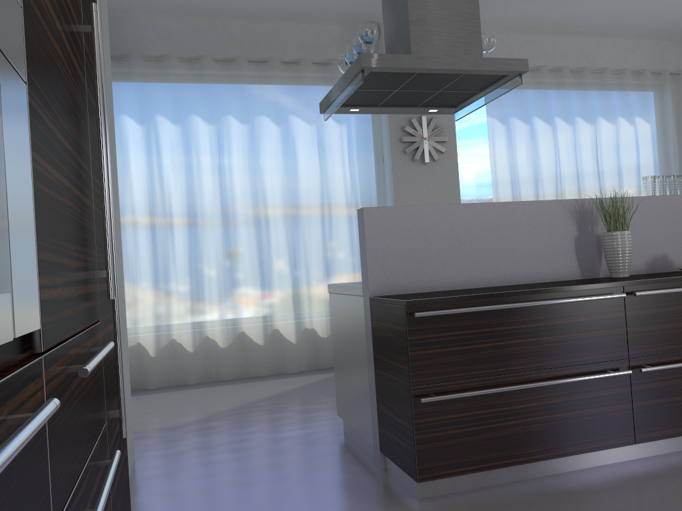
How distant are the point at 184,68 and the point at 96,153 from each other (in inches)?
159

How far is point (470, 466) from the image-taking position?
8.28 feet

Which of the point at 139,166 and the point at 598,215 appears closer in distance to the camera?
the point at 598,215

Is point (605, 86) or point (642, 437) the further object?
point (605, 86)

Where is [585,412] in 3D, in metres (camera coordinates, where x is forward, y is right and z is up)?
(2.69, 1.11, -0.71)

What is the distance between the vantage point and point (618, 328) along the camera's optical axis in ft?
9.03

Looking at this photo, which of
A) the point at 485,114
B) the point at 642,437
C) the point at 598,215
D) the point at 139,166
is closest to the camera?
the point at 642,437

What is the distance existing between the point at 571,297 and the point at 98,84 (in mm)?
2121

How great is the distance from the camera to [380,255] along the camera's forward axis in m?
2.95

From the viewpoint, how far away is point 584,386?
269 centimetres

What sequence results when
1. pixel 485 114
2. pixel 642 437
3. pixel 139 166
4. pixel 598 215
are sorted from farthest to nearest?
1. pixel 485 114
2. pixel 139 166
3. pixel 598 215
4. pixel 642 437

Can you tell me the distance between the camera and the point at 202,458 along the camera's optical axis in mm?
3290

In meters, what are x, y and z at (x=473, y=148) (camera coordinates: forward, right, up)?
(6.63, 1.48, 1.21)

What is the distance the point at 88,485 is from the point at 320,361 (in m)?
4.51

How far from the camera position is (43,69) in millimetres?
1156

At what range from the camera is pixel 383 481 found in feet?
9.03

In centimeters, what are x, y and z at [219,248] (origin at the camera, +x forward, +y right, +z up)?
(561, -115, 7)

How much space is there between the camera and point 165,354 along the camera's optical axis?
18.0 ft

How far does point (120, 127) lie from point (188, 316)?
1.86m

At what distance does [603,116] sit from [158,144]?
500 cm

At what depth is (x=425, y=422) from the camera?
8.13 ft

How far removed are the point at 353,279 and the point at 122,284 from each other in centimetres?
301

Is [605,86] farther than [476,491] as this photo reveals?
Yes
